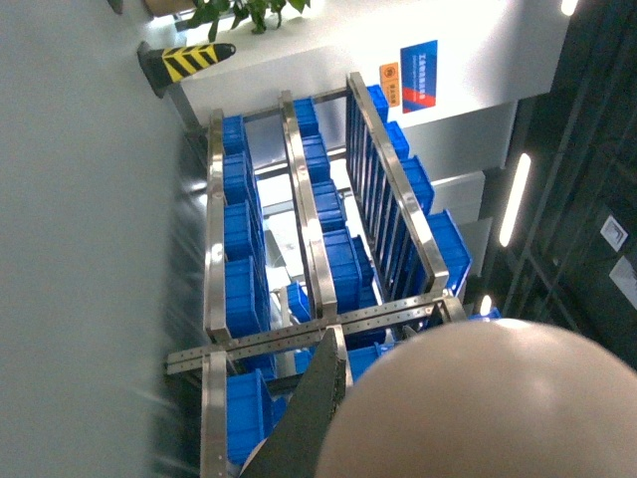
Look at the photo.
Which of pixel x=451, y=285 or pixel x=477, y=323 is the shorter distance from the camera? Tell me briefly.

Closer: pixel x=477, y=323

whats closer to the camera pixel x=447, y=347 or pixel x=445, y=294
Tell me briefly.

Looks like pixel x=447, y=347.

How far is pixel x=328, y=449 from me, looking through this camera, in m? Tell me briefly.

0.075 m, roughly.

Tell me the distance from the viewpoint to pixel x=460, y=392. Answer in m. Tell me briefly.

Around 0.070 m.

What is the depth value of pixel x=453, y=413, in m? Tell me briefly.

0.068 m.

